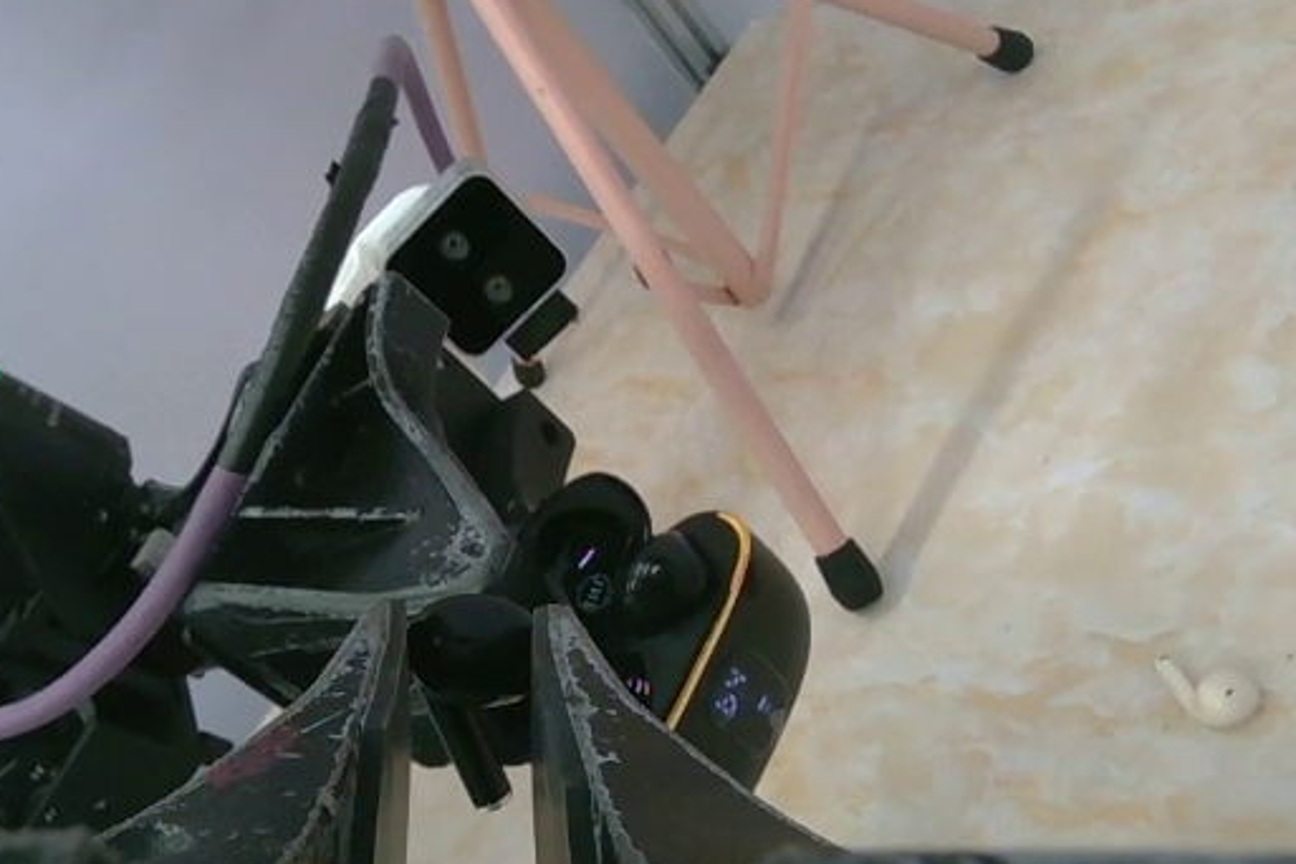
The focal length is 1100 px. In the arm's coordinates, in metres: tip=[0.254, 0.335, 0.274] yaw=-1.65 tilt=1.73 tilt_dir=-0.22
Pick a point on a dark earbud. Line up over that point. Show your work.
Dark earbud: pixel (458, 655)
Going straight down, the gripper lands at: (479, 630)
Error right in the image ≈ 0.000 m
Error up in the image ≈ -0.007 m
Image right, in the arm's axes = (cos(yaw), sin(yaw)) = (cos(-1.65), sin(-1.65)) = (-0.079, -0.997)
Image up, in the arm's axes = (-sin(yaw), cos(yaw)) = (0.997, -0.079)
Move = error right * image right + error up * image up = 0.000 * (-0.079, -0.997) + (-0.007) * (0.997, -0.079) = (-0.007, 0.001) m
Target = tip + move = (0.254, 0.335) + (-0.007, 0.001) = (0.247, 0.336) m
Distance to move = sqrt((-0.007)^2 + 0.001^2) = 0.007 m
Already lined up (within 0.02 m)? 0.007 < 0.02, so yes
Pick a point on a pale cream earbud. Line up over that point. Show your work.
Pale cream earbud: pixel (1218, 690)
Going straight down, the gripper lands at: (479, 630)
Error right in the image ≈ 0.080 m
Error up in the image ≈ 0.110 m (measured parallel to the ground, though from here the point appears below the landing spot)
Image right, in the arm's axes = (cos(yaw), sin(yaw)) = (cos(-1.65), sin(-1.65)) = (-0.079, -0.997)
Image up, in the arm's axes = (-sin(yaw), cos(yaw)) = (0.997, -0.079)
Move = error right * image right + error up * image up = 0.080 * (-0.079, -0.997) + 0.110 * (0.997, -0.079) = (0.103, -0.088) m
Target = tip + move = (0.254, 0.335) + (0.103, -0.088) = (0.357, 0.247) m
Distance to move = sqrt(0.103^2 + (-0.088)^2) = 0.135 m
Already lined up (within 0.02 m)? 0.135 >= 0.02, so no
